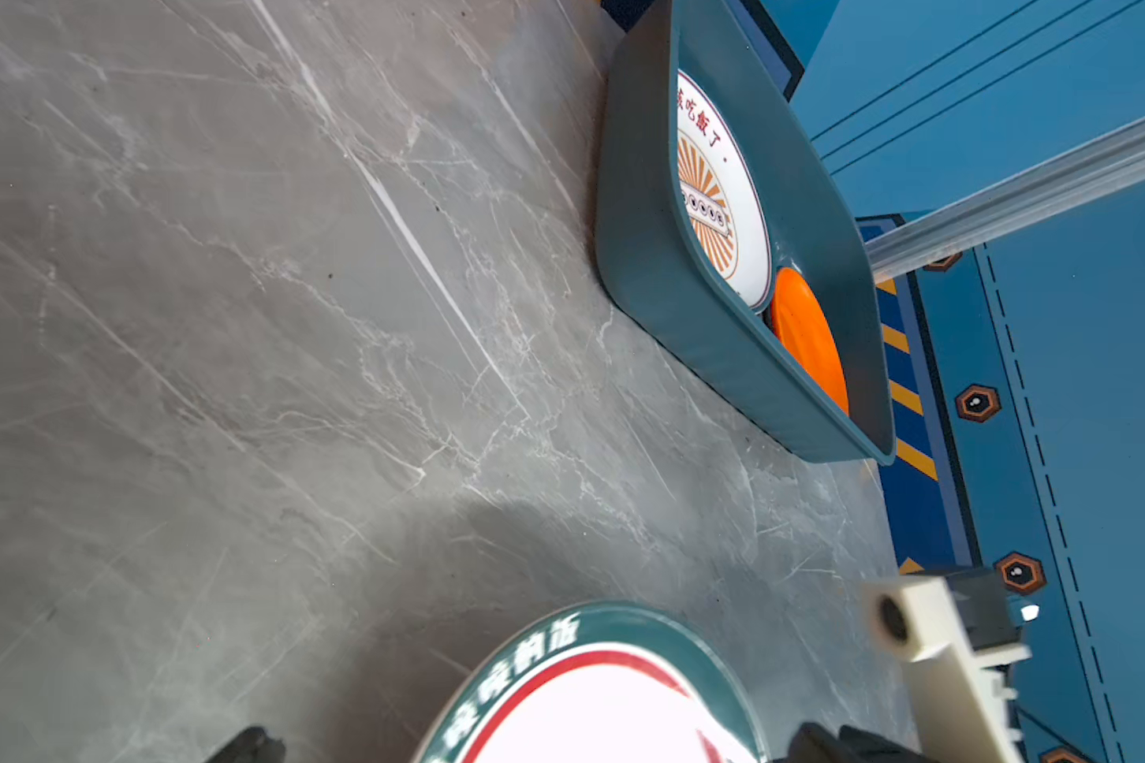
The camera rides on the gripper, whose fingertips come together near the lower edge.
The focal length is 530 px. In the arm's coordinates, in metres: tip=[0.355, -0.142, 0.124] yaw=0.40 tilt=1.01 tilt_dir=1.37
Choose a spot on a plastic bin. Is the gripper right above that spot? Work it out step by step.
Plastic bin: at (665, 287)
Where the gripper would land: (299, 704)
Error right in the picture ≈ 0.160 m
Error up in the picture ≈ 0.194 m
Picture right, in the arm's axes = (cos(yaw), sin(yaw)) = (cos(0.40), sin(0.40)) = (0.921, 0.389)
Picture up, in the arm's axes = (-sin(yaw), cos(yaw)) = (-0.389, 0.921)
Move = error right · picture right + error up · picture up = 0.160 · (0.921, 0.389) + 0.194 · (-0.389, 0.921) = (0.072, 0.241) m
New position = tip + move = (0.355, -0.142) + (0.072, 0.241) = (0.427, 0.099) m
Distance to move = √(0.072² + 0.241²) = 0.252 m
Lined up (within 0.02 m)? 0.252 ≥ 0.02, so no
